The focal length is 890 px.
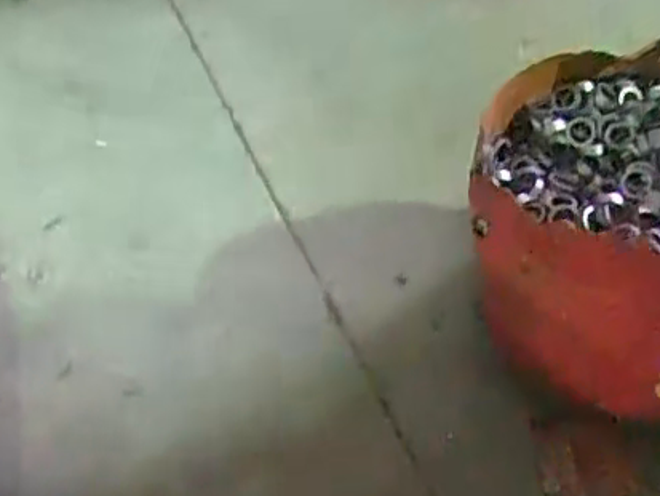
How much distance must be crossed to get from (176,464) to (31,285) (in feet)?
1.560

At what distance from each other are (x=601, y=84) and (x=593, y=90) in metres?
0.017

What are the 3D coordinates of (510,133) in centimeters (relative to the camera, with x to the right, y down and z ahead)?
(29.5, -18.7, 144.4)

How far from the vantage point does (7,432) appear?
1613mm

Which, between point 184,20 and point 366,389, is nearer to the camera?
point 366,389

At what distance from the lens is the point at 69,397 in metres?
1.652

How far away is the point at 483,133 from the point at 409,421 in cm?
74.2

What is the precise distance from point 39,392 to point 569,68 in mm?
1090

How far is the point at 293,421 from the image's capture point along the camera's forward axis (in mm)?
1828

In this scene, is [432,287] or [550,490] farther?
[432,287]

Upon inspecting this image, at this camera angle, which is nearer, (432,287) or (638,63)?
(638,63)

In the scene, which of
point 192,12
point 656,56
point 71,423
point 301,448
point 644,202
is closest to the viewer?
point 644,202

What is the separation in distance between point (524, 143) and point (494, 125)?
0.215 ft

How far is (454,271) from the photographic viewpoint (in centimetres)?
183.1

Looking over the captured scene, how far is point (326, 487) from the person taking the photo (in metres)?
1.845

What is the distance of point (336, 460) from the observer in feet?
6.117

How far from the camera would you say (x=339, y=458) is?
6.124ft

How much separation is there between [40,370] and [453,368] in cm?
82.7

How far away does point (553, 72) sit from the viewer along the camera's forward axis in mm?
1472

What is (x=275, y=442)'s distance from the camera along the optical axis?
1.815 metres

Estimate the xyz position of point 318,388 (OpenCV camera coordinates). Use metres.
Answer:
(-0.023, 0.288, 1.844)

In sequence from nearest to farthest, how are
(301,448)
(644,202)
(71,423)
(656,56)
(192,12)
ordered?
(644,202), (656,56), (71,423), (301,448), (192,12)

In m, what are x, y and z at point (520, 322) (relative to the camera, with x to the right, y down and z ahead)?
(0.330, 0.129, 1.538)
